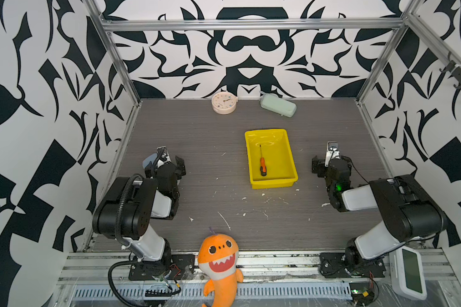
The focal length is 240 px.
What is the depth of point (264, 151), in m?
1.035
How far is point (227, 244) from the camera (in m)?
0.718
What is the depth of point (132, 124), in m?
1.185
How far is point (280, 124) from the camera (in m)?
1.147
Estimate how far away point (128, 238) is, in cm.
48.1
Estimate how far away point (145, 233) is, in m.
0.554
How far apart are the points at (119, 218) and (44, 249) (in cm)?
48.8
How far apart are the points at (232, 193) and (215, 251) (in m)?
0.251
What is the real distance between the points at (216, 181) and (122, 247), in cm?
47.5
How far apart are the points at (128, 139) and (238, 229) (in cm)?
66.3
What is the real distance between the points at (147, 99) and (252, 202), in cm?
79.3
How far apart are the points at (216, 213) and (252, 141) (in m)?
0.349
